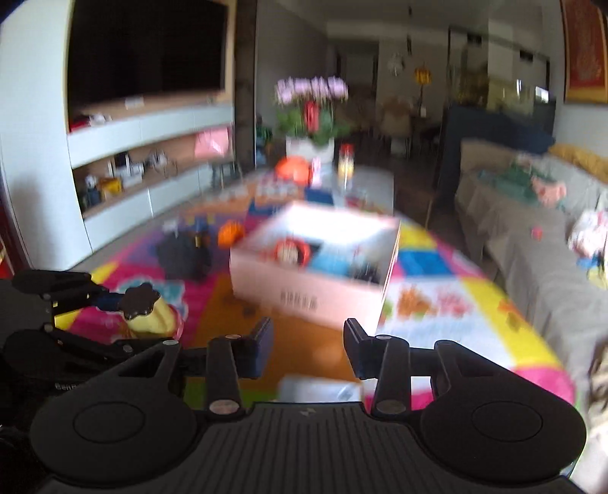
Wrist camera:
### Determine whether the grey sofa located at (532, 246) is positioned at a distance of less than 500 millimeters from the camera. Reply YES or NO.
NO

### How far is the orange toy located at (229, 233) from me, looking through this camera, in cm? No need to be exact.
50 centimeters

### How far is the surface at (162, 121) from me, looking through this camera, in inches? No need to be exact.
68 inches

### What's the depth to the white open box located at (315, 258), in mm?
395 millimeters

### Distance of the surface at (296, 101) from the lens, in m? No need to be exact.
1.26 meters

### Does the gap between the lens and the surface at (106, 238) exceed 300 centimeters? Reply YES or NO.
NO

